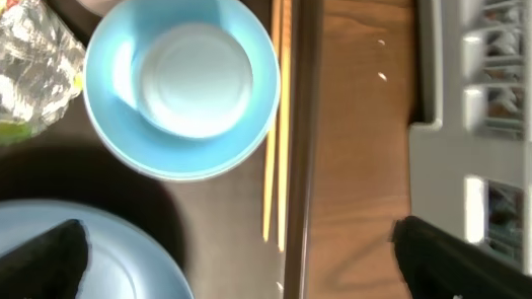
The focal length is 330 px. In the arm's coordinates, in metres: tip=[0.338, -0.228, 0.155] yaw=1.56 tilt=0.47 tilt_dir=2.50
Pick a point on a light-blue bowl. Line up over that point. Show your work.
Light-blue bowl: at (169, 157)
Going straight down, the gripper lands at: (180, 154)
Gap right in the picture ~ -0.007 m
Gap up in the picture ~ -0.002 m
Picture right, in the arm's axes = (cos(yaw), sin(yaw)) = (cos(1.56), sin(1.56)) = (0.011, 1.000)
Picture up, in the arm's axes = (-sin(yaw), cos(yaw)) = (-1.000, 0.011)
Move = gap right * picture right + gap up * picture up = -0.007 * (0.011, 1.000) + (-0.002) * (-1.000, 0.011) = (0.002, -0.007) m
Target = tip + move = (0.338, -0.228) + (0.002, -0.007) = (0.340, -0.235) m
Length of the move = sqrt(0.002**2 + (-0.007)**2) = 0.007 m
Already lined up (within 0.02 m)? 0.007 < 0.02, so yes
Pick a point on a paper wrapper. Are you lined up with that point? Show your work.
Paper wrapper: at (23, 54)
Going straight down, the gripper lands at: (180, 154)
Gap right in the picture ~ -0.097 m
Gap up in the picture ~ 0.064 m
Picture right, in the arm's axes = (cos(yaw), sin(yaw)) = (cos(1.56), sin(1.56)) = (0.011, 1.000)
Picture up, in the arm's axes = (-sin(yaw), cos(yaw)) = (-1.000, 0.011)
Move = gap right * picture right + gap up * picture up = -0.097 * (0.011, 1.000) + 0.064 * (-1.000, 0.011) = (-0.065, -0.096) m
Target = tip + move = (0.338, -0.228) + (-0.065, -0.096) = (0.273, -0.324) m
Length of the move = sqrt((-0.065)**2 + (-0.096)**2) = 0.116 m
Lined up (within 0.02 m)? 0.116 >= 0.02, so no
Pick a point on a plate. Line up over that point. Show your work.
Plate: at (133, 274)
Going straight down, the gripper lands at: (180, 154)
Gap right in the picture ~ -0.032 m
Gap up in the picture ~ -0.095 m
Picture right, in the arm's axes = (cos(yaw), sin(yaw)) = (cos(1.56), sin(1.56)) = (0.011, 1.000)
Picture up, in the arm's axes = (-sin(yaw), cos(yaw)) = (-1.000, 0.011)
Move = gap right * picture right + gap up * picture up = -0.032 * (0.011, 1.000) + (-0.095) * (-1.000, 0.011) = (0.095, -0.033) m
Target = tip + move = (0.338, -0.228) + (0.095, -0.033) = (0.433, -0.261) m
Length of the move = sqrt(0.095**2 + (-0.033)**2) = 0.101 m
Already lined up (within 0.02 m)? 0.101 >= 0.02, so no
